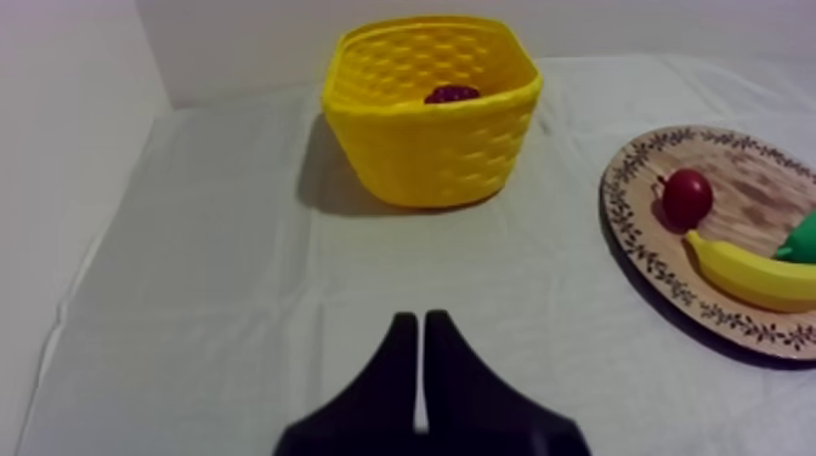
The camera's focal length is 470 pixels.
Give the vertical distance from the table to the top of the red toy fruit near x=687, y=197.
It reaches 46 mm.
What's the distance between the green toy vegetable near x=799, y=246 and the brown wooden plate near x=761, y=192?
roughly 110 mm
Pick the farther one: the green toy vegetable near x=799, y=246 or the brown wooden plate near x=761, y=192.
The farther one is the brown wooden plate.
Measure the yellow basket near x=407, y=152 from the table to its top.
I'd say 112 mm.
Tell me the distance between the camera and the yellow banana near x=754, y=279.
Maybe 293 mm.
